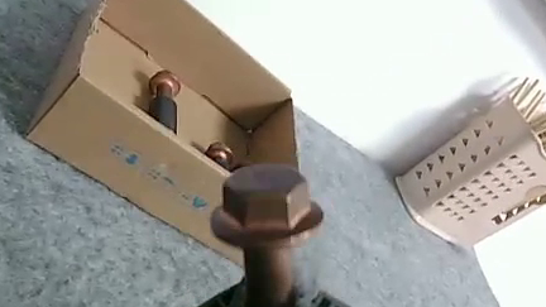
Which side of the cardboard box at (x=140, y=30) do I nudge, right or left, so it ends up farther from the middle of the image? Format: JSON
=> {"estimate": "right"}
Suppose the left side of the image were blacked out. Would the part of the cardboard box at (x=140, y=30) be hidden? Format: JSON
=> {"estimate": "yes"}
